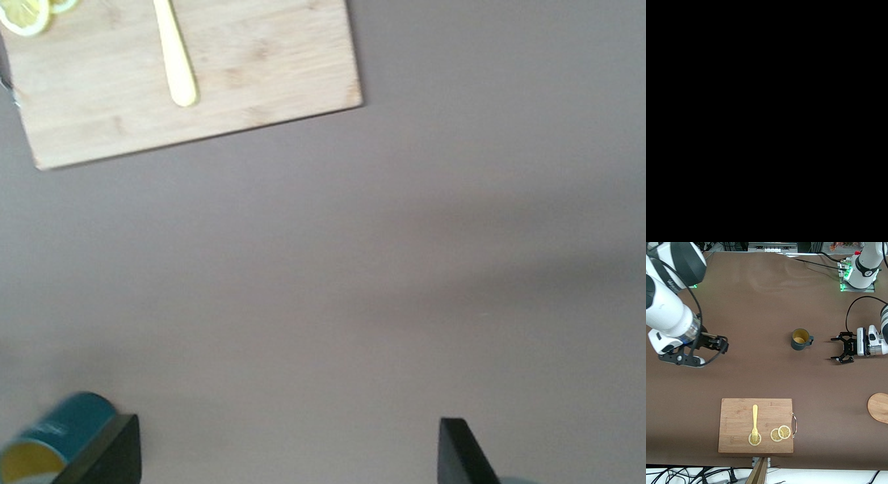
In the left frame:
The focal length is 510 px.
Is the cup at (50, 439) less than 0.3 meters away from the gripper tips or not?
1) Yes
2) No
2
